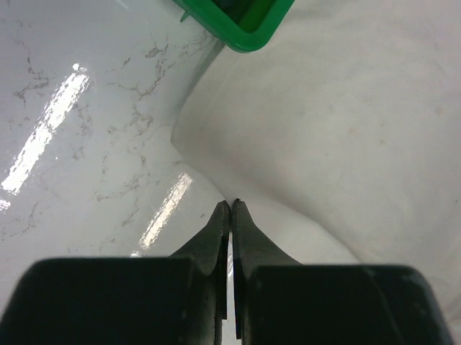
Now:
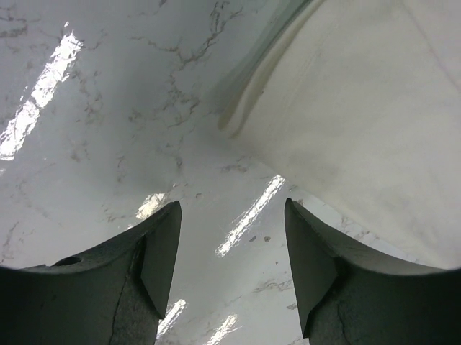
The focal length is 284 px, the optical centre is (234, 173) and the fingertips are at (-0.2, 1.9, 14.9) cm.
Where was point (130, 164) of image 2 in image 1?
[110, 161]
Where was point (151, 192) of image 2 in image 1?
[125, 180]
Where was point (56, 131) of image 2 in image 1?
[64, 140]
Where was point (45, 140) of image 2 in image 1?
[57, 146]
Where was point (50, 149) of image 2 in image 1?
[60, 152]
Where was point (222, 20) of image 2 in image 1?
[163, 70]
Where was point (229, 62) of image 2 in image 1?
[171, 94]
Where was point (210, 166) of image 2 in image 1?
[165, 161]
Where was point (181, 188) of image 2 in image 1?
[146, 177]
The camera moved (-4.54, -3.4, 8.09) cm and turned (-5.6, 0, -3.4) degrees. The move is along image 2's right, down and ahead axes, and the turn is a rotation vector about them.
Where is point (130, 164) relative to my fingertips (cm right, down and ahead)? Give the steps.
In image 1: (110, 161)
Lens distortion: small
Without the rotation = (110, 161) rotated by (5.6, 0, 3.4) degrees = (110, 126)
Parallax in y = 126 - 164 = -38 px
Pixels from centre = 126 - 173 = -47 px
Depth = (focal length * move down - pixels from centre * move ahead) / parallax = (284 * (-3.4) - (-47) * 8.09) / (-38) = (-965.6 - (-380.23)) / (-38) = -585.37 / (-38) = 15.4 cm
Right of the camera = (x - centre x) * depth / focal length = (130 - 234) * 15.4 / 284 = -5.6 cm
Down from the camera = (y - centre y) * depth / focal length = (164 - 173) * 15.4 / 284 = -0.5 cm
Offset = (right, down, depth) - fingertips = (-5.6, -0.5, 15.4) - (-0.2, 1.9, 14.9) = (-5.4, -2.4, 0.5) cm
Between the fingers? no
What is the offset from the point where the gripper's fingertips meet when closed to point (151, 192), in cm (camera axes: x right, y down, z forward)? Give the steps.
In image 1: (125, 180)
Lens distortion: small
Without the rotation = (125, 180) rotated by (5.6, 0, 3.4) degrees = (125, 146)
Parallax in y = 146 - 192 = -46 px
Pixels from centre = 146 - 173 = -27 px
Depth = (focal length * move down - pixels from centre * move ahead) / parallax = (284 * (-3.4) - (-27) * 8.09) / (-46) = (-965.6 - (-218.43)) / (-46) = -747.17 / (-46) = 16.2 cm
Right of the camera = (x - centre x) * depth / focal length = (151 - 234) * 16.2 / 284 = -4.7 cm
Down from the camera = (y - centre y) * depth / focal length = (192 - 173) * 16.2 / 284 = 1.1 cm
Offset = (right, down, depth) - fingertips = (-4.7, 1.1, 16.2) - (-0.2, 1.9, 14.9) = (-4.5, -0.8, 1.3) cm
Between the fingers? maybe
